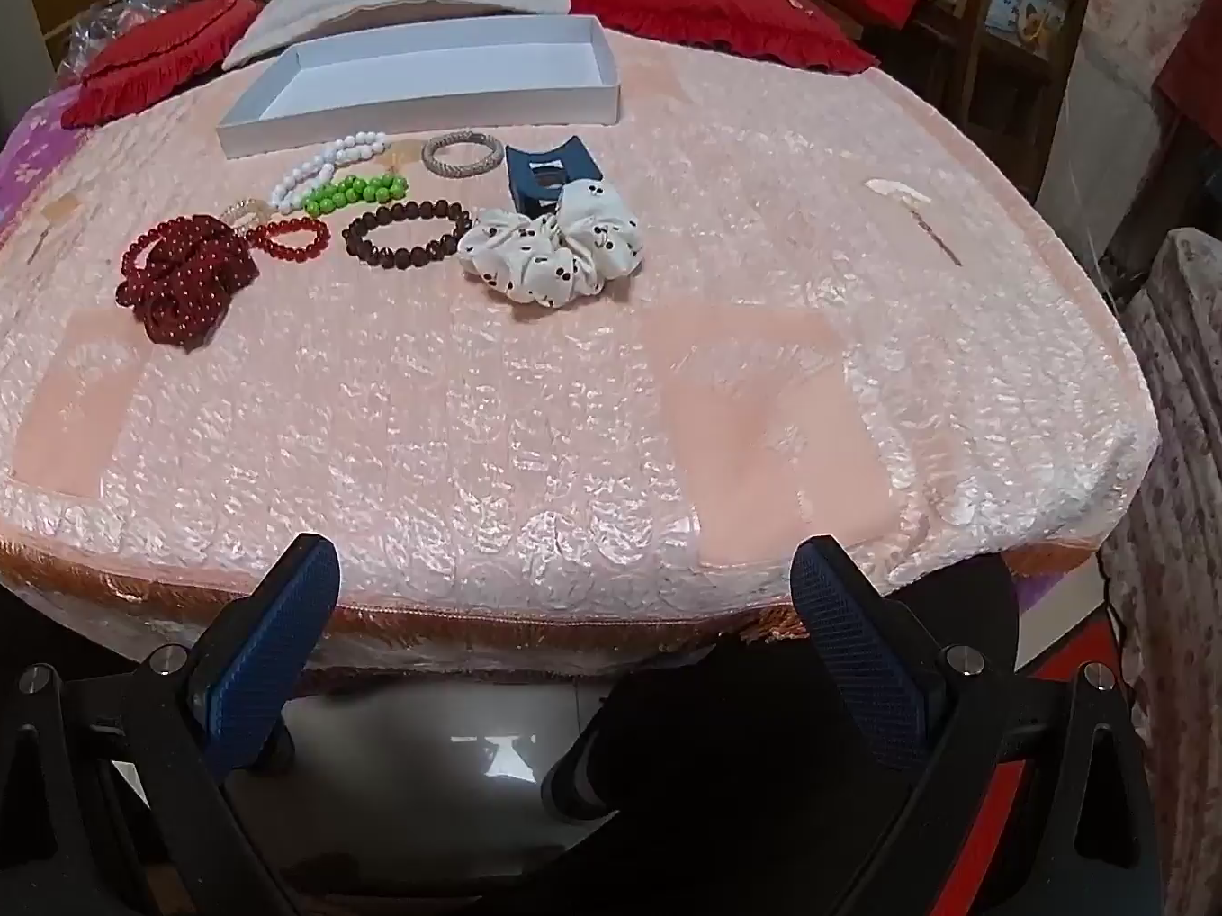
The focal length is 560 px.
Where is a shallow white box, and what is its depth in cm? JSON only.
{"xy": [507, 68], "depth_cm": 47.0}
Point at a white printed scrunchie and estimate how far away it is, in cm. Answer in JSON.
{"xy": [552, 260], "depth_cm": 25.5}
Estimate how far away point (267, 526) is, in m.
0.204
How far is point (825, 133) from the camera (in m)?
0.412
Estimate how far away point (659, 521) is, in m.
0.208
